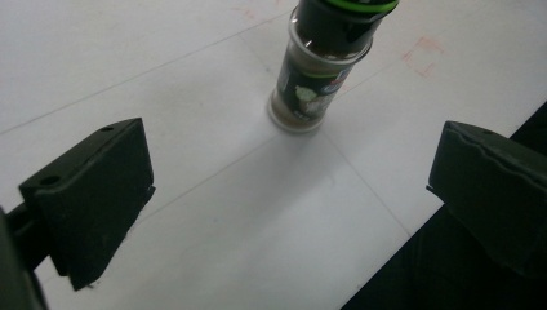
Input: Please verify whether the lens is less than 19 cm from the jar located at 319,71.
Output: Yes.
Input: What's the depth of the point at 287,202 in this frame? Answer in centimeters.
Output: 17.5 cm.
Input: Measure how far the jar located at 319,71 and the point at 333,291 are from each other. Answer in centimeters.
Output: 12.1 cm.
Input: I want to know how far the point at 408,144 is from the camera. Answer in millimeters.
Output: 209 mm.
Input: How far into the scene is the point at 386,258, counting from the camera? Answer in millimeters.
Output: 171 mm.
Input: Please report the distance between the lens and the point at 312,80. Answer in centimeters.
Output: 14.5 cm.
